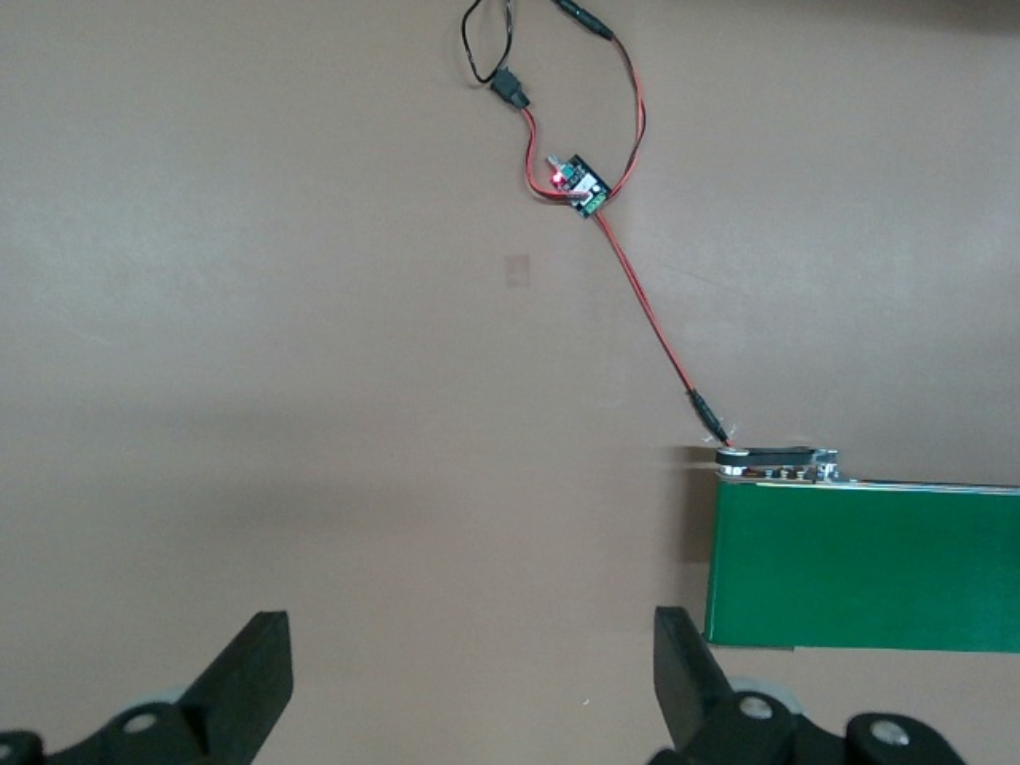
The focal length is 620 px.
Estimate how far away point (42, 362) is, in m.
0.57
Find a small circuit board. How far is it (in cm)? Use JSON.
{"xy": [571, 176], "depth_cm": 56.2}
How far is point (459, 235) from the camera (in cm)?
57.4
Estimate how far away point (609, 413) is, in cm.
59.7
